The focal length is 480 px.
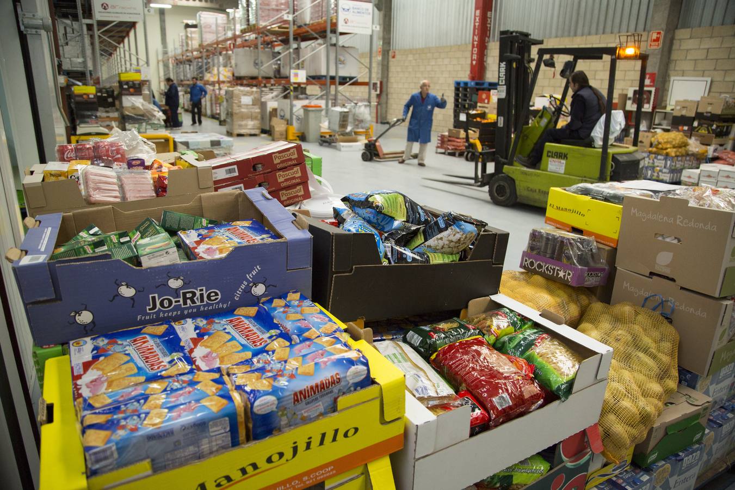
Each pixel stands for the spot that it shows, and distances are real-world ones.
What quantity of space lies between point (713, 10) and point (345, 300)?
1181 cm

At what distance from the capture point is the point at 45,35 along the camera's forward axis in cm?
449

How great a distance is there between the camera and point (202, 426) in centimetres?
93

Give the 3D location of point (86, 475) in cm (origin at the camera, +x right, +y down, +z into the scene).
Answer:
(-49, 40, 84)

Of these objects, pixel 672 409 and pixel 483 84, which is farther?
pixel 483 84

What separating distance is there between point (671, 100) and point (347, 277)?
11.7 m

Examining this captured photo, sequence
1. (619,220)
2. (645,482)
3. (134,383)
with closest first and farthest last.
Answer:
(134,383), (645,482), (619,220)

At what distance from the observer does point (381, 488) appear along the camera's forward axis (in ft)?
3.83

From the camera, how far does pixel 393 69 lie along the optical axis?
18.2 meters

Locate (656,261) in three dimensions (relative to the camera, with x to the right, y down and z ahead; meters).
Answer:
(1.41, 0.08, 2.33)

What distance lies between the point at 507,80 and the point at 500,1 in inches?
342

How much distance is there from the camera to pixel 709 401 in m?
2.23

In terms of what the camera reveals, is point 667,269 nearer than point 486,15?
Yes

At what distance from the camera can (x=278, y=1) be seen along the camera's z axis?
12.5 meters

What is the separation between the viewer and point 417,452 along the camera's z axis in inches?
47.6

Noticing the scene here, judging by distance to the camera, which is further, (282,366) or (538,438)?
(538,438)

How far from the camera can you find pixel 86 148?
281 cm

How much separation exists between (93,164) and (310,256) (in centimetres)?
197

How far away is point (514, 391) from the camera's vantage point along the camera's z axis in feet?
4.82

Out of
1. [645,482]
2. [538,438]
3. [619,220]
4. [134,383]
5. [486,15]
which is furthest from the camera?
[486,15]

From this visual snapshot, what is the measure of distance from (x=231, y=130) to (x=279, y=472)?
46.4 ft

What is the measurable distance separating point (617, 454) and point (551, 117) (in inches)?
239

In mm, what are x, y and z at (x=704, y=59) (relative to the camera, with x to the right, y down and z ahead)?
(6979, -3844, 9914)
